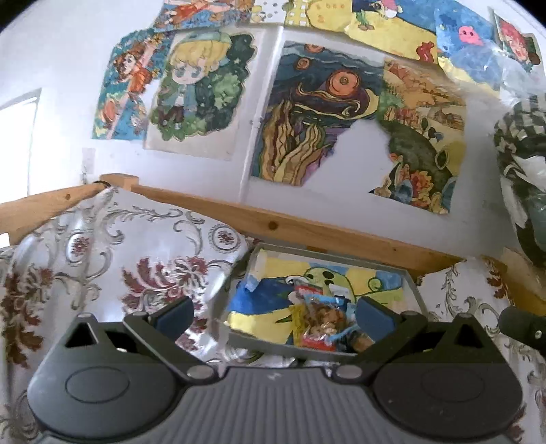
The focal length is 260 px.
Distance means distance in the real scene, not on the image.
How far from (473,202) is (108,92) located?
1.140 m

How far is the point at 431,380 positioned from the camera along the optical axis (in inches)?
1.88

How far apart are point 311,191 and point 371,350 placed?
0.547 meters

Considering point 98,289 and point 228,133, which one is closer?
point 98,289

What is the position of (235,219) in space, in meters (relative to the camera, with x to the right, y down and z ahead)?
(-0.087, -0.038, 0.556)

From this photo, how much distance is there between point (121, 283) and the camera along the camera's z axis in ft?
1.045

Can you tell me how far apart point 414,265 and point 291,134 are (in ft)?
1.398

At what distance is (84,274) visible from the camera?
29.7cm

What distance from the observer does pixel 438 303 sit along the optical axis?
0.417 meters

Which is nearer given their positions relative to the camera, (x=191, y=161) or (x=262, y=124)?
(x=262, y=124)

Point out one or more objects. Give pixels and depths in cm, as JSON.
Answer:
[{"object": "grey tray", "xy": [235, 333], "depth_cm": 33.5}]

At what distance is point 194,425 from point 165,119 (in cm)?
70.1

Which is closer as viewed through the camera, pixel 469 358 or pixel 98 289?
pixel 469 358

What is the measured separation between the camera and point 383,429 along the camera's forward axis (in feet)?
0.121

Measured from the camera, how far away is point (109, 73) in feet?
1.818

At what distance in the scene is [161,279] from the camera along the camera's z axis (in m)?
0.368

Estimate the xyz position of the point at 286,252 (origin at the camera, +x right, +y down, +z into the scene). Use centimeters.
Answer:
(2.5, 3.3, 55.2)

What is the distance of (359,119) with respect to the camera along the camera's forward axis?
1.748 ft
